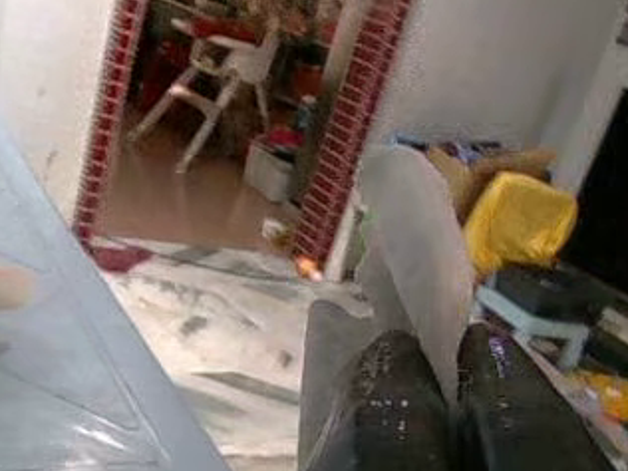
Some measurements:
[request] Please determine whether the point at <495, 444> is closer to the camera than the point at <20, 251>.
[reply] yes
[request] How far is the point at <156, 448> beyond the point at <360, 388> as seen from the camera?
[reply] 266 mm
[request] what depth is the point at <201, 458> at
[reply] 342 mm
[request] What's the camera's distance to the point at <203, 456>?
[reply] 344 mm
[request] How much distance separates the camera from the point at <86, 454>?
[reply] 322 mm
[request] Taking depth into account, what's the distance between the point at <360, 388> and the point at <495, 444>?
[reply] 14 mm
[request] Say how far the point at <156, 448> is from the point at <201, 458>.
[reply] 20 mm
[request] need distance the point at <86, 454> to the point at <20, 251>
[reply] 221 mm
